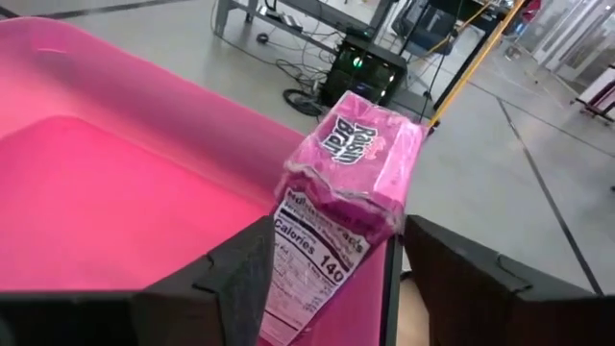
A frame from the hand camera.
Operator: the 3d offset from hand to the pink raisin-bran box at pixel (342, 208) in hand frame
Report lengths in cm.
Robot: right: 0.0; up: 0.9; back: 0.4
